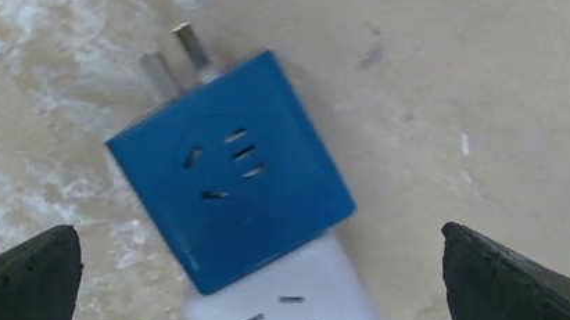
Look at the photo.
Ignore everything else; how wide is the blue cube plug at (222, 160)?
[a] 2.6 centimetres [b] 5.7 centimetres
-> b
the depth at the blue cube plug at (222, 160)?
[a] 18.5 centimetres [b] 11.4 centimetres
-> a
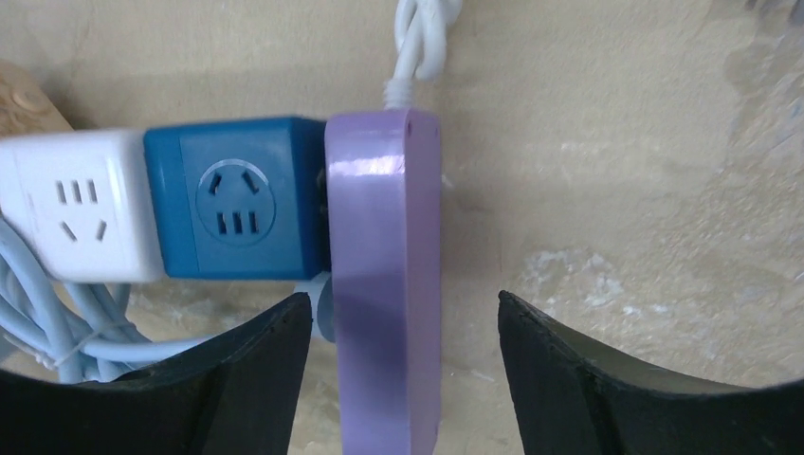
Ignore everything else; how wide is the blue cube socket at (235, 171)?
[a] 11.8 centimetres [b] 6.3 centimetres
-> b
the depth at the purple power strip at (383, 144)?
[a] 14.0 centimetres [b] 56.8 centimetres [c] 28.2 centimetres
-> a
